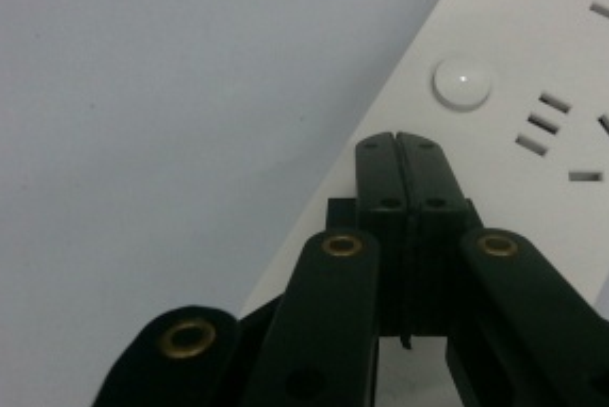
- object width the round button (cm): 1.5
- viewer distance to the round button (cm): 11.5
